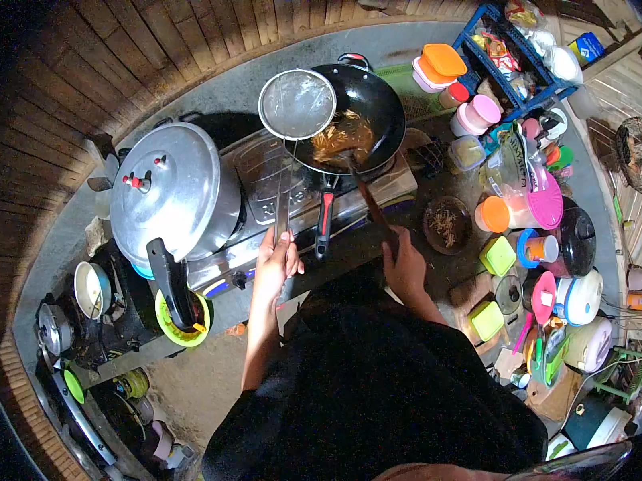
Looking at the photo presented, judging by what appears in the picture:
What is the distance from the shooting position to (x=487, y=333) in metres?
0.627

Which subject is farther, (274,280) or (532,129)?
(532,129)

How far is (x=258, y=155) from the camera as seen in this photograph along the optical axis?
0.636 meters

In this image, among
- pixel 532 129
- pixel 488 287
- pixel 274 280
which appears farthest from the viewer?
pixel 488 287

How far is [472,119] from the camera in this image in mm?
640

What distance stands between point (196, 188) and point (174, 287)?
184 mm

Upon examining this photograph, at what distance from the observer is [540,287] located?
0.638 m

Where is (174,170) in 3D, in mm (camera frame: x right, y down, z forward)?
(-274, -131, 385)

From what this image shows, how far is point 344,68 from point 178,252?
648 millimetres

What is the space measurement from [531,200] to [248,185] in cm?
84.1

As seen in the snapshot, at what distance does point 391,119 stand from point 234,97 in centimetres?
46.4

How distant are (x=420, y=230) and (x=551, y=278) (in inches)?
23.59

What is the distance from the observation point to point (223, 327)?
2.470 feet

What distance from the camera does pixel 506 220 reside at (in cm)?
66.5

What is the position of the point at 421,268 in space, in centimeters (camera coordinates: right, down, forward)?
(18.1, 5.0, 41.6)

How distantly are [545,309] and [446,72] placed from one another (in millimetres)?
978

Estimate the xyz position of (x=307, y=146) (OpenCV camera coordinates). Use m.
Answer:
(-0.038, -0.242, 0.599)

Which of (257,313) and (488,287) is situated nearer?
(257,313)

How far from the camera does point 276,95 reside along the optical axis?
0.410 meters

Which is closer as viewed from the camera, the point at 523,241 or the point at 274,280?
the point at 274,280

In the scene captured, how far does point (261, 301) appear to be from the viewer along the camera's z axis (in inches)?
13.84

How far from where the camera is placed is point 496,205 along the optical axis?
0.667 metres

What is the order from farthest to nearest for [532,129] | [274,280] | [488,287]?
[488,287], [532,129], [274,280]
